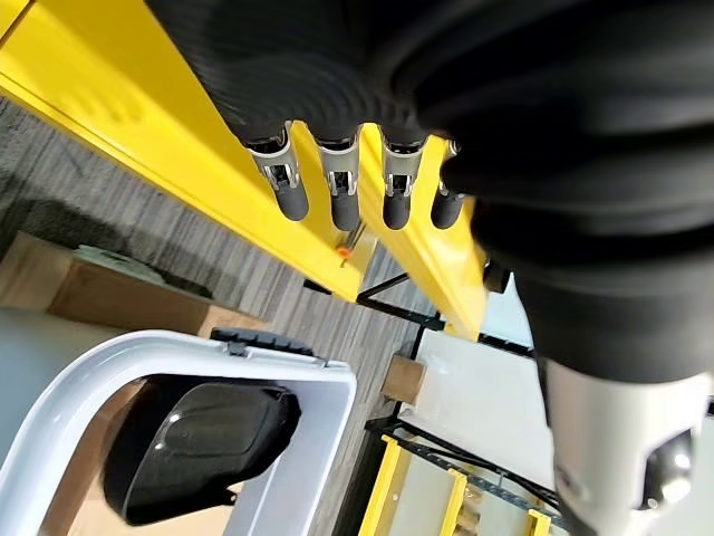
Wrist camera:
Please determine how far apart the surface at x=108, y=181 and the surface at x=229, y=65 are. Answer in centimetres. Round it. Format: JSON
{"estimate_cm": 72}

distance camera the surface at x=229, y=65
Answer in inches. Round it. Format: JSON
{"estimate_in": 3}

